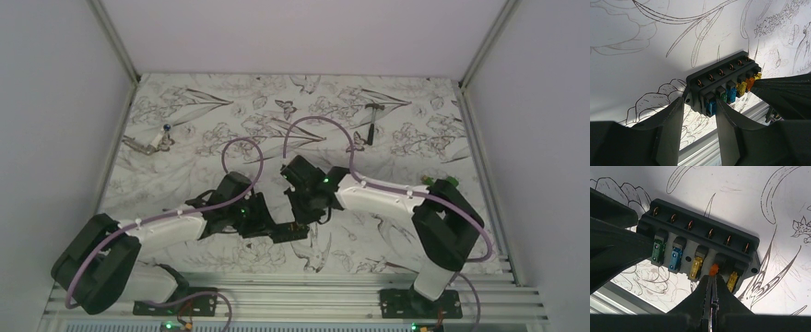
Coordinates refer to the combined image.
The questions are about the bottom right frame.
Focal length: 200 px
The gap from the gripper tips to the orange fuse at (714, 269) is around 1 cm.
